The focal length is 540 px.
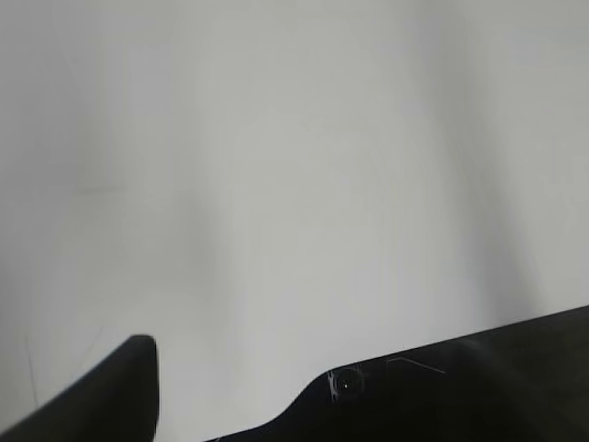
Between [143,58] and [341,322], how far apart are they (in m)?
0.241

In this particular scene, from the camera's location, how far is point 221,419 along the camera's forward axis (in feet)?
1.214

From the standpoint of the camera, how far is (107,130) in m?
0.387

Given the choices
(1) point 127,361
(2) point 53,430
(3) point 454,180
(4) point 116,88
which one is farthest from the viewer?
(3) point 454,180

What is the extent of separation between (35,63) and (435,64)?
30.3cm

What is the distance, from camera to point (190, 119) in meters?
0.400

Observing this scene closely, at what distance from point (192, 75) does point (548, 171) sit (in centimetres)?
29.7

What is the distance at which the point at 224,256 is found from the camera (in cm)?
38.8

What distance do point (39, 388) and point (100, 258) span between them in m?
0.089

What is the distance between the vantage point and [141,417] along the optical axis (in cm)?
10.7

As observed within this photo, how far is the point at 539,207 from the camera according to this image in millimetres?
445

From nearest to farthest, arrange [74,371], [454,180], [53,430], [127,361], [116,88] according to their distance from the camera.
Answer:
[53,430] → [127,361] → [74,371] → [116,88] → [454,180]

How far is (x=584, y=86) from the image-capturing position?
47.2 centimetres

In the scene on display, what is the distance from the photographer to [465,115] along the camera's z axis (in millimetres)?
445

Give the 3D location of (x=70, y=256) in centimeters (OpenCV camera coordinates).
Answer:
(-15.0, 2.4, 36.8)

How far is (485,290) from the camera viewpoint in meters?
0.423

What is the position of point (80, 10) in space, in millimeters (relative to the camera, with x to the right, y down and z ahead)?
(-154, -151, 396)

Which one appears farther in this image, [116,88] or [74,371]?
[116,88]

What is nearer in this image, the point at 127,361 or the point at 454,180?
the point at 127,361

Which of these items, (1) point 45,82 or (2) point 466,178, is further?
(2) point 466,178

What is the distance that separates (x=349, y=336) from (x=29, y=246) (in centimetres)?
22.8

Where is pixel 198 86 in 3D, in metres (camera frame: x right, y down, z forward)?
(-0.071, -0.099, 0.405)

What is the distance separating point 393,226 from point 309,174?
7.6 cm
